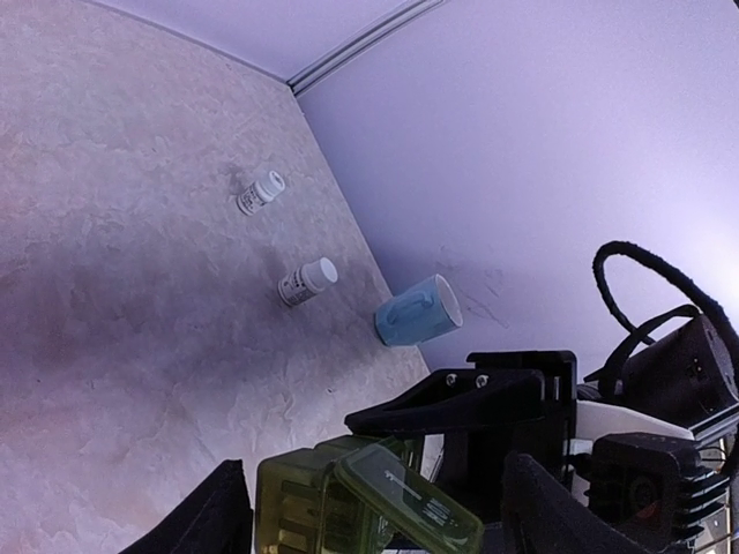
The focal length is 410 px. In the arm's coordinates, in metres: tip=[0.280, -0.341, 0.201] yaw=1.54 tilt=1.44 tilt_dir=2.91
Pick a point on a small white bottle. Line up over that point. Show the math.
Small white bottle: pixel (316, 276)
Where the gripper would land: (375, 479)
Error right in the picture ≈ 0.106 m, ignoring height (the point only appears left of the landing spot because of the viewpoint)
Error up in the picture ≈ 0.277 m
Picture right, in the arm's axes = (cos(yaw), sin(yaw)) = (cos(1.54), sin(1.54)) = (0.031, 1.000)
Picture up, in the arm's axes = (-sin(yaw), cos(yaw)) = (-1.000, 0.031)
Move = error right × picture right + error up × picture up = 0.106 × (0.031, 1.000) + 0.277 × (-1.000, 0.031) = (-0.274, 0.115) m
New position = tip + move = (0.280, -0.341) + (-0.274, 0.115) = (0.006, -0.226) m
Length of the move = √((-0.274)² + 0.115²) = 0.297 m
Lined up before moving (within 0.02 m)? 0.297 ≥ 0.02, so no
